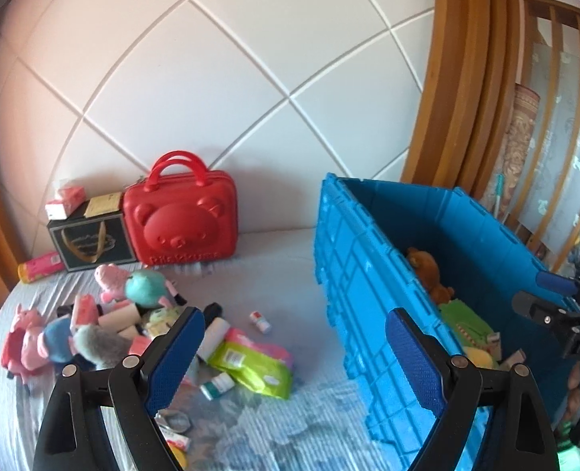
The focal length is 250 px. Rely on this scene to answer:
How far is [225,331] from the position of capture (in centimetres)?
47.3

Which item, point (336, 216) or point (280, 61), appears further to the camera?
point (280, 61)

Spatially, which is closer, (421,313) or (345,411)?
(421,313)

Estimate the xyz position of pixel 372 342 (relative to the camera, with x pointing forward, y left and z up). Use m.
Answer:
(0.298, -0.110, -0.144)

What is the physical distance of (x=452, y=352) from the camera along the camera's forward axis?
0.18 m

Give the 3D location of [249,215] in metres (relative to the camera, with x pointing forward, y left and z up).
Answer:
(0.810, 0.135, 0.066)

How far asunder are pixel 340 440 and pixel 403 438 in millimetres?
188

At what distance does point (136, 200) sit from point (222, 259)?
304 millimetres

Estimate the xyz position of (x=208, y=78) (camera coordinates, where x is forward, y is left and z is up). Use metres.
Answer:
(0.530, 0.217, 0.413)

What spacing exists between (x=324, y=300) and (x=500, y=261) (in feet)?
1.51

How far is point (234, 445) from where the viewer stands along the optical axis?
306 millimetres

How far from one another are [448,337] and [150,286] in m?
0.53

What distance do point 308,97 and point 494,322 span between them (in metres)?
0.78

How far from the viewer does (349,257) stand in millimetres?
376

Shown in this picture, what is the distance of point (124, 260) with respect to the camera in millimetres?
619

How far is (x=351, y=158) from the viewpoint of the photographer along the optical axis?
31.28 inches

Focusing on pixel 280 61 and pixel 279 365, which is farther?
pixel 280 61

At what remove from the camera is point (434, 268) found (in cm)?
54.4

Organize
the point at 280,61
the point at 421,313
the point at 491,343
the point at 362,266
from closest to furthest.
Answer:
1. the point at 421,313
2. the point at 362,266
3. the point at 491,343
4. the point at 280,61

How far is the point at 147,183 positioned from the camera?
1.701 feet

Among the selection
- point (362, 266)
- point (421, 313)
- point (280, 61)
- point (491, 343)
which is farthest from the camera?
point (280, 61)

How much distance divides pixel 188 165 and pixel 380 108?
623mm

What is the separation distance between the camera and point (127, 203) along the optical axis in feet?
1.66
